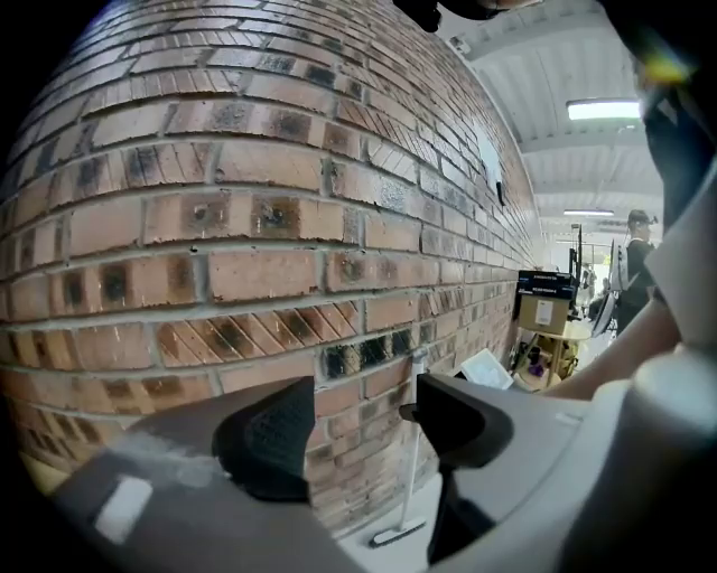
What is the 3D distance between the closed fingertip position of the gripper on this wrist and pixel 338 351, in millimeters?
118

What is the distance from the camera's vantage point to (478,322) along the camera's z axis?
0.502 m

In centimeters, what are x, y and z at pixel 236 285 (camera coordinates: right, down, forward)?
(-12.4, -0.5, 14.4)

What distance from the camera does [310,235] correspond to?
17.9 cm

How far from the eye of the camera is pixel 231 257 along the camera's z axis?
0.137 meters

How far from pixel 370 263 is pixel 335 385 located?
178 millimetres

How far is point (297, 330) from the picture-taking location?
0.183 m

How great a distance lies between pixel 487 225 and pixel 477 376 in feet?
1.700

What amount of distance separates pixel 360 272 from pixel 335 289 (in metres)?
0.041

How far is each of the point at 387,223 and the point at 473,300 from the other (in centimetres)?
38.0

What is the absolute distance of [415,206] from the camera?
26.5 cm

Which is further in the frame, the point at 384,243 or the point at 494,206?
the point at 494,206

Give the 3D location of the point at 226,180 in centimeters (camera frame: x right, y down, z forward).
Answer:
(-13.4, -10.9, 12.2)

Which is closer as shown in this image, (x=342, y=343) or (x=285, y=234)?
(x=285, y=234)

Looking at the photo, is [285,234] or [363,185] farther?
[363,185]

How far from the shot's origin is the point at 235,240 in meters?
0.137

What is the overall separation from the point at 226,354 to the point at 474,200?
24.43 inches

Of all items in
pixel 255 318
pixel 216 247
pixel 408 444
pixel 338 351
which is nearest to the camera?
pixel 216 247

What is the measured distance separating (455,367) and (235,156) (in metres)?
0.626

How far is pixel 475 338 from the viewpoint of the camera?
19.89 inches

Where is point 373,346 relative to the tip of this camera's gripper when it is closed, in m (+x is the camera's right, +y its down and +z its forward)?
(0.007, 0.030, 0.139)

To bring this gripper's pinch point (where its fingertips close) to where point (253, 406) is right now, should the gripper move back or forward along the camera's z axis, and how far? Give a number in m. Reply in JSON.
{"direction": "back", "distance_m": 0.061}

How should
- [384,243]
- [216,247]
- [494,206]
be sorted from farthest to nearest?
[494,206]
[384,243]
[216,247]

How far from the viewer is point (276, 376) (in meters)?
0.173

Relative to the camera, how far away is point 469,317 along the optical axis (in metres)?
0.446

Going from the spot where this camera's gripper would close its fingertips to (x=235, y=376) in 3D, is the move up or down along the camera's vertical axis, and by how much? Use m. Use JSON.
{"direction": "down", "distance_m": 0.040}

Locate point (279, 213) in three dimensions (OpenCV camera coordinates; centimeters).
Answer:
(-8.7, -8.1, 15.6)
